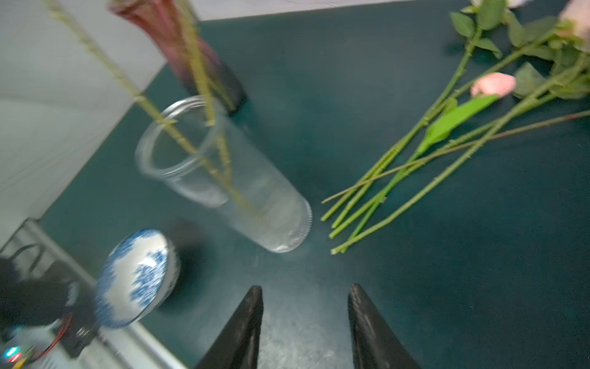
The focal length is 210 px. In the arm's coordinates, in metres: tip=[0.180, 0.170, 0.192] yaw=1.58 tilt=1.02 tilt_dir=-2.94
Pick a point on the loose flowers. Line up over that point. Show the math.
Loose flowers: pixel (457, 119)
Going straight down, the gripper lands at: (344, 307)
Offset right in the image ≈ 0.183 m
Offset up in the image ≈ 0.219 m
Image right, in the arm's axes = (cos(yaw), sin(yaw)) = (cos(1.58), sin(1.58)) = (-0.009, 1.000)
Image up, in the arm's axes = (-sin(yaw), cos(yaw)) = (-1.000, -0.009)
Move = offset right * image right + offset up * image up = 0.183 * (-0.009, 1.000) + 0.219 * (-1.000, -0.009) = (-0.221, 0.181) m
Target = tip + move = (0.180, 0.170) + (-0.221, 0.181) = (-0.041, 0.351) m
Length of the move = sqrt((-0.221)^2 + 0.181^2) = 0.286 m
Lined up to begin with (within 0.02 m)? 0.286 >= 0.02, so no
